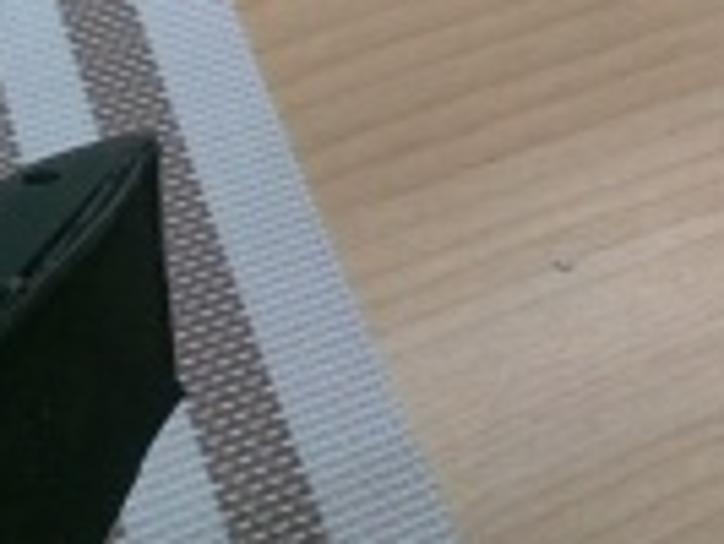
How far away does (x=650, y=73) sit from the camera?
0.613 ft

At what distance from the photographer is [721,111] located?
183 millimetres

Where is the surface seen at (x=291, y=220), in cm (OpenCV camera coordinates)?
(-1.0, -0.8, 17.4)

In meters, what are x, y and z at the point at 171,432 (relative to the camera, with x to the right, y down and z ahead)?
(-0.024, 0.020, 0.160)

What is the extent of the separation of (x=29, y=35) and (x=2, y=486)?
128 mm

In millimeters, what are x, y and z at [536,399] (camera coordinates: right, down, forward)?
(24, 17, 163)

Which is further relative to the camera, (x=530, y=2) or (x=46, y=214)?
(x=530, y=2)

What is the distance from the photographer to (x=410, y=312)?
0.17m

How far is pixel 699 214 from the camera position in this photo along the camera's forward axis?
0.574ft

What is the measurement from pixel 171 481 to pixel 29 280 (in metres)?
0.08

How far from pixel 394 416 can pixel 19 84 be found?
7.8 cm

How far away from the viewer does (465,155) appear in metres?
0.18

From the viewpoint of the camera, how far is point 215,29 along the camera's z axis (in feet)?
0.62

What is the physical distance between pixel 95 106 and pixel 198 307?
0.04 m

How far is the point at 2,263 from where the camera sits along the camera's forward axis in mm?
80

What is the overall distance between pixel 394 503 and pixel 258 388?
0.078ft

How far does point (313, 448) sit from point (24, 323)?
0.09 metres

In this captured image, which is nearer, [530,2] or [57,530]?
[57,530]

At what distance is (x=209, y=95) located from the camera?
7.28 inches

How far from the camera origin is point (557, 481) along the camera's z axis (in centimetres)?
15.7
